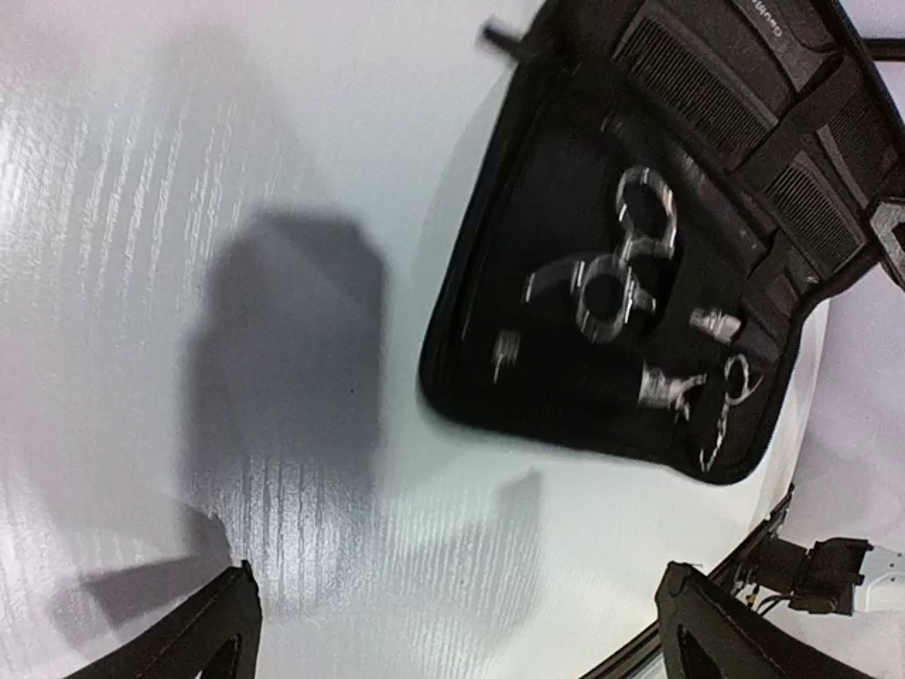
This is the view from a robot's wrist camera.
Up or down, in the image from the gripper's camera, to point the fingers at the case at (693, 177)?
Up

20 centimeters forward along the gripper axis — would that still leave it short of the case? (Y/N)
N

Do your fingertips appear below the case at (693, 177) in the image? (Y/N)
Y

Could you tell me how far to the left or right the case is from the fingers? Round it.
9 centimeters to the right

